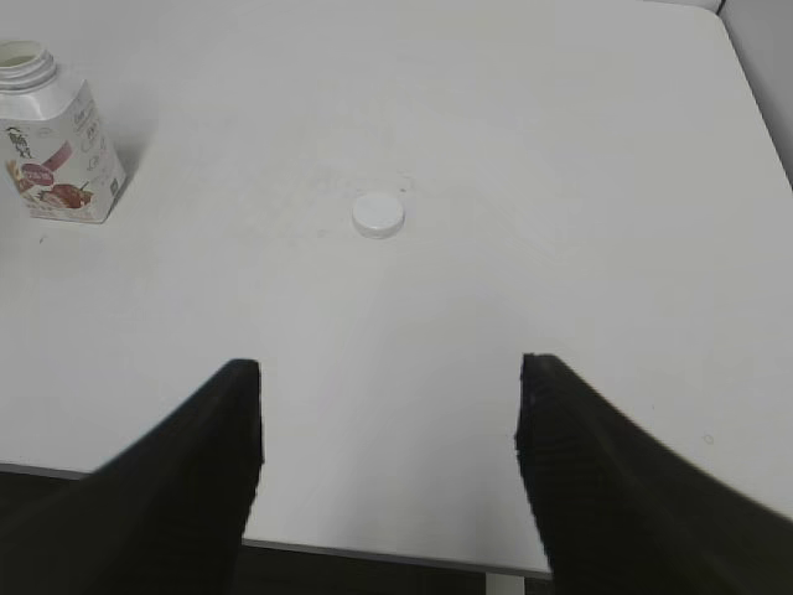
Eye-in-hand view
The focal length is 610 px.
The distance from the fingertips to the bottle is 0.348 meters.
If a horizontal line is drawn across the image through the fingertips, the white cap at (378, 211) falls above it.
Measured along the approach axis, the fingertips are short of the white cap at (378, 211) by 0.311 meters.
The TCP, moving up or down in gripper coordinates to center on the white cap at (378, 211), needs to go 0.063 meters down.
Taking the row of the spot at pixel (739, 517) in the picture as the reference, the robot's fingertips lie above it.
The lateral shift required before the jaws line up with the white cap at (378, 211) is 0.005 meters left.
